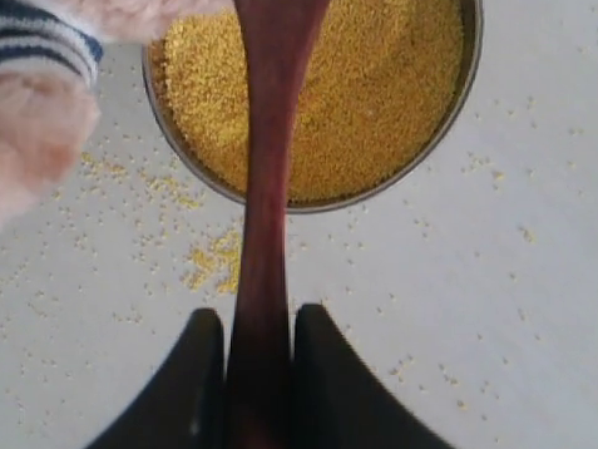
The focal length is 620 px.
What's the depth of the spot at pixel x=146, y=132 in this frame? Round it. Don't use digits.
thirty-three centimetres

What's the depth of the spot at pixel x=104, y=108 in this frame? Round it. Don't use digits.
thirty-four centimetres

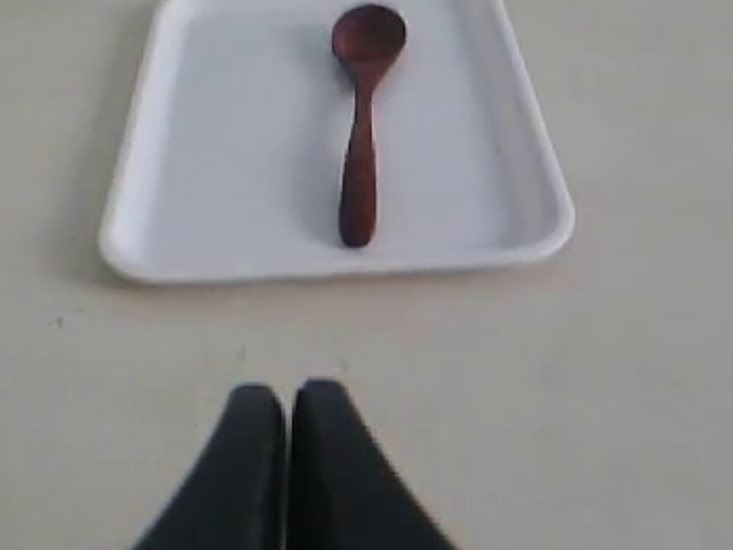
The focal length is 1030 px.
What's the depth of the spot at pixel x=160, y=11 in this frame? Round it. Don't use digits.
fifty-eight centimetres

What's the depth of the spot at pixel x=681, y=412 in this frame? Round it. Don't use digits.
thirty-seven centimetres

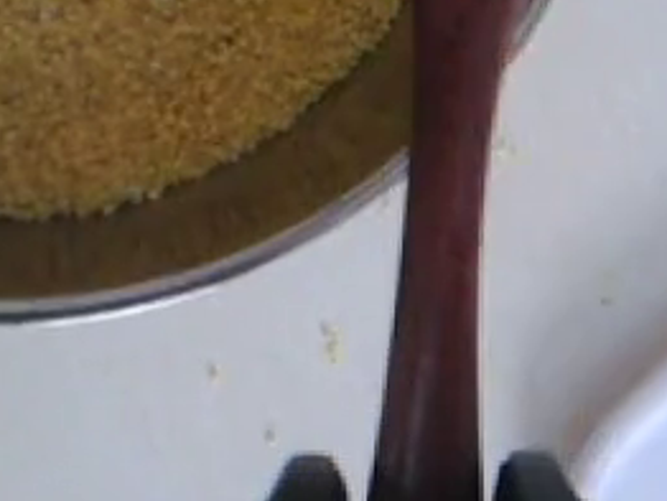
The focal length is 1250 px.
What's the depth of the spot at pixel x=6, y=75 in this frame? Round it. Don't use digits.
sixteen centimetres

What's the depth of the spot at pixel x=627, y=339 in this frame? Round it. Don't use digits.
twenty-six centimetres

